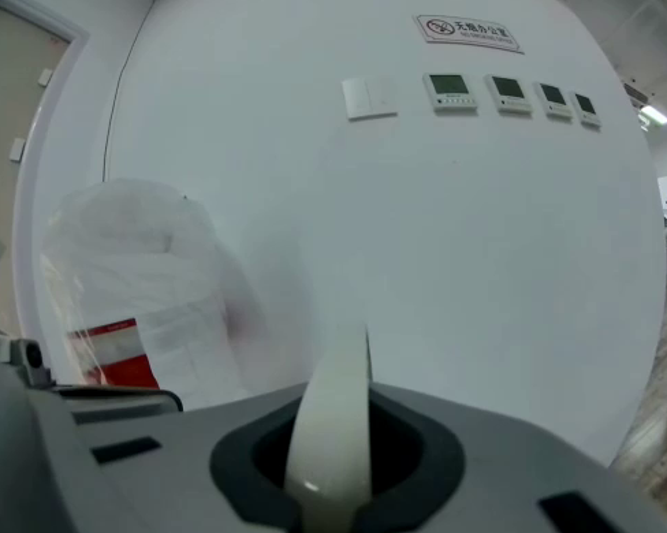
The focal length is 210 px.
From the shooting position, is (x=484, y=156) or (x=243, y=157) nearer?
(x=484, y=156)

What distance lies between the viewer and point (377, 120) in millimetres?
323

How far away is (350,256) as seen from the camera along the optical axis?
13.38 inches

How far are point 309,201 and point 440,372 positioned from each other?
0.381m

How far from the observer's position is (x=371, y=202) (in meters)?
0.331

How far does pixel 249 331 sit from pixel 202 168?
0.358m

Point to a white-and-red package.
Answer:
[116, 346]

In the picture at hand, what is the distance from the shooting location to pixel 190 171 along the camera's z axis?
1.284 feet

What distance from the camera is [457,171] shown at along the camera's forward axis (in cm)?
30.4

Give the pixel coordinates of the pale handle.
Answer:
(332,436)

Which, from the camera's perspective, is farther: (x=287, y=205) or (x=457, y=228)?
(x=287, y=205)

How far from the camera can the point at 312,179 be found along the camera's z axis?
346 millimetres

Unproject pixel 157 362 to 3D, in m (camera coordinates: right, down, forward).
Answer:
(-0.208, 0.110, 0.187)

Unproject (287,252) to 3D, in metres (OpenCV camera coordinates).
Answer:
(-0.080, -0.025, 0.358)

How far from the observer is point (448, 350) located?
315mm

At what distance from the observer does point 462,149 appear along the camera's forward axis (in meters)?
0.300

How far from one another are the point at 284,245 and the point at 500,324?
0.410 meters

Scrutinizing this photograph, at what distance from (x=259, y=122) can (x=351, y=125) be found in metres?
0.187

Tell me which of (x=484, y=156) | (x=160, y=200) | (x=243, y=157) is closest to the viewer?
(x=160, y=200)
